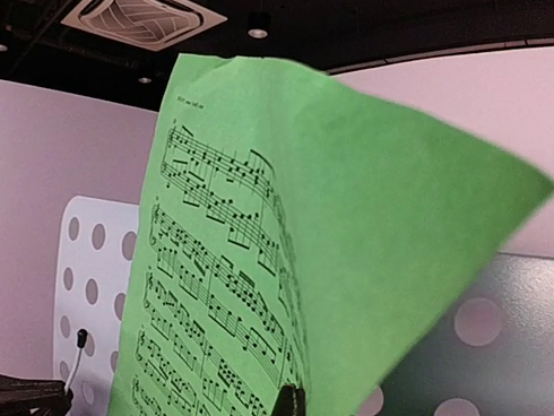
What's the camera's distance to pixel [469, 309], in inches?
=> The depth is 5.3 inches.
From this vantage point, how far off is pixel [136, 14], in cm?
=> 248.5 centimeters.
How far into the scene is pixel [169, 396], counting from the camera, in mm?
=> Close to 185 millimeters.
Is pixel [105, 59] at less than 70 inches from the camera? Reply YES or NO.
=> NO
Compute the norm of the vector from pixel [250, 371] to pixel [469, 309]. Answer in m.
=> approx 0.090 meters
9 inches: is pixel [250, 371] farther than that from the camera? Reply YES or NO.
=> NO
